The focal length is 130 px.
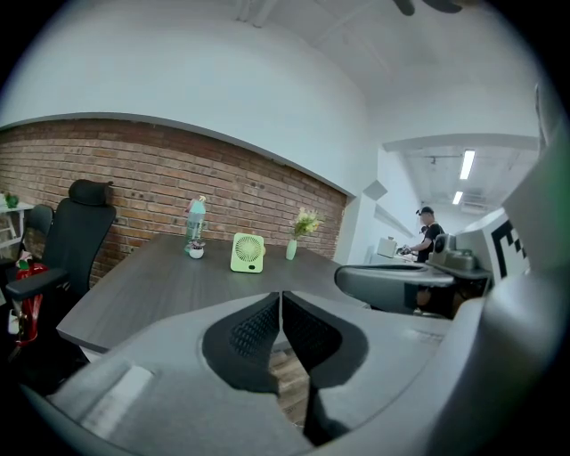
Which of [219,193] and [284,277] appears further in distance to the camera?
[219,193]

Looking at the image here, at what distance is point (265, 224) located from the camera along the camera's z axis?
1.06 metres

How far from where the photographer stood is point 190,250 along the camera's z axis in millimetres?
506

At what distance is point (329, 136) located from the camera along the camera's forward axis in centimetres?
108.5

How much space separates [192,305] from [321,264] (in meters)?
0.76

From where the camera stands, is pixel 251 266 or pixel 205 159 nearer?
pixel 251 266

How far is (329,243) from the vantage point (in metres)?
1.49

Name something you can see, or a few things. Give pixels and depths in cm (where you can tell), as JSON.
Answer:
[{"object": "person", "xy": [427, 240]}, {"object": "fan", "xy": [248, 252], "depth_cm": 55.4}]

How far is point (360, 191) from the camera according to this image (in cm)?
139.1

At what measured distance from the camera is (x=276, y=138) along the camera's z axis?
0.85m

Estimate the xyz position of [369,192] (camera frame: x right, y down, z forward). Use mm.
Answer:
(1028, -394, 1409)

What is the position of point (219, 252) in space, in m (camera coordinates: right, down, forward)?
(-0.334, 0.141, 0.670)

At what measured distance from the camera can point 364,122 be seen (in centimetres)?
138.1

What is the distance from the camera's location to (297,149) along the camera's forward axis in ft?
3.08

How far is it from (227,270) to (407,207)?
420.2 centimetres

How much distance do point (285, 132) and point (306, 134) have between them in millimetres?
208

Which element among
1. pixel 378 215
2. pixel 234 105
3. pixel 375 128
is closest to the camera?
pixel 234 105

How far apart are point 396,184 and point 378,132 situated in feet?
4.57
